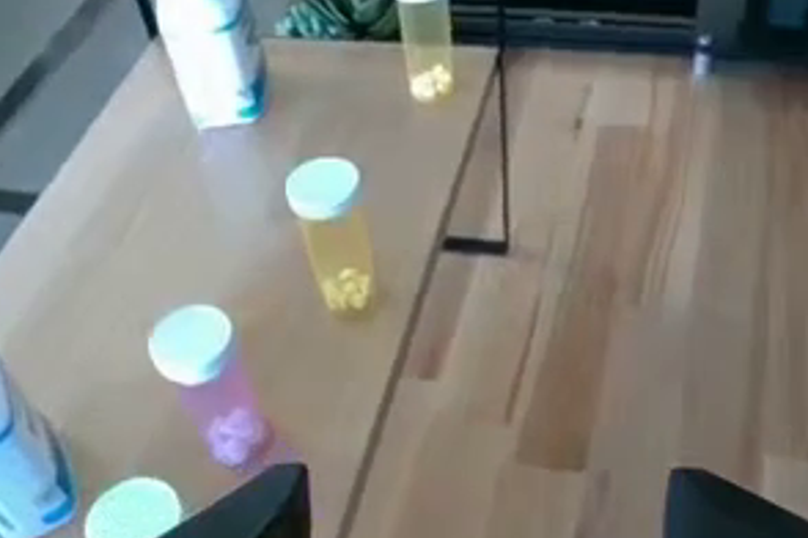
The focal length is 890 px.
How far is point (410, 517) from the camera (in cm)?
46.5
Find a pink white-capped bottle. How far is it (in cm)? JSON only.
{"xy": [193, 360], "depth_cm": 27.5}
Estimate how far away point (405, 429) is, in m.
0.500
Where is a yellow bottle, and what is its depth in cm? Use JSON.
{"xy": [322, 182], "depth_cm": 31.9}
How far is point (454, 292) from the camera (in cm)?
55.7
